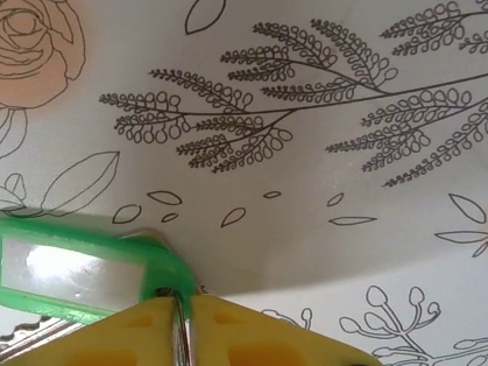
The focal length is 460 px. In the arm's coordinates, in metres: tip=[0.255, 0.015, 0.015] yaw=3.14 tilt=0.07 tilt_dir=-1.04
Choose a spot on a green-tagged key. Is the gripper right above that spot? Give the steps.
Green-tagged key: pixel (75, 274)
Spot straight below the gripper: (184, 294)
Error right in the picture ≈ -0.023 m
Error up in the picture ≈ 0.008 m
Picture right, in the arm's axes = (cos(yaw), sin(yaw)) = (cos(3.14), sin(3.14)) = (-1.000, 0.002)
Picture up, in the arm's axes = (-sin(yaw), cos(yaw)) = (-0.002, -1.000)
Move = error right × picture right + error up × picture up = -0.023 × (-1.000, 0.002) + 0.008 × (-0.002, -1.000) = (0.023, -0.008) m
Target = tip + move = (0.255, 0.015) + (0.023, -0.008) = (0.278, 0.007) m
Distance to move = √(0.023² + (-0.008)²) = 0.024 m
Lined up (within 0.02 m)? 0.024 ≥ 0.02, so no
